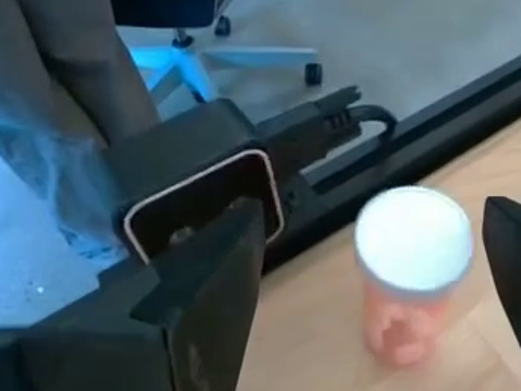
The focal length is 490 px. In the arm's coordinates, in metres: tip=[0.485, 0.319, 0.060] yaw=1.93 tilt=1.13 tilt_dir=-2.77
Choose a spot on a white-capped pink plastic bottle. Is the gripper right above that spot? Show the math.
White-capped pink plastic bottle: at (410, 274)
Where the gripper would land: (382, 227)
Offset right in the image ≈ 0.005 m
Offset up in the image ≈ -0.010 m
Image right, in the arm's axes = (cos(yaw), sin(yaw)) = (cos(1.93), sin(1.93)) = (-0.352, 0.936)
Image up, in the arm's axes = (-sin(yaw), cos(yaw)) = (-0.936, -0.352)
Move = offset right * image right + offset up * image up = 0.005 * (-0.352, 0.936) + (-0.010) * (-0.936, -0.352) = (0.008, 0.008) m
Goal = tip + move = (0.485, 0.319) + (0.008, 0.008) = (0.493, 0.327) m
Distance to move = sqrt(0.008^2 + 0.008^2) = 0.011 m
Lined up (within 0.02 m)? 0.011 < 0.02, so yes
